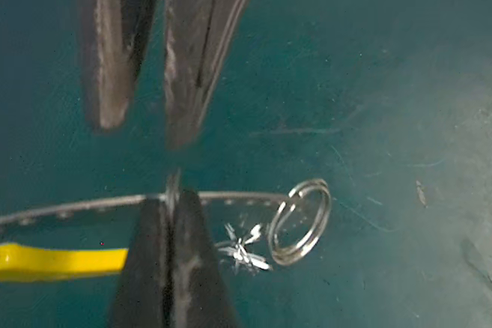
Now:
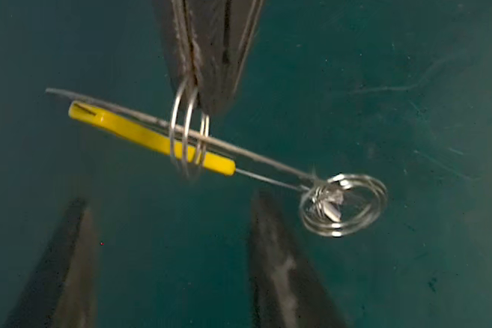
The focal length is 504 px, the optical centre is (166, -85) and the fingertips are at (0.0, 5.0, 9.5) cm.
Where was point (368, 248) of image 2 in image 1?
[281, 304]
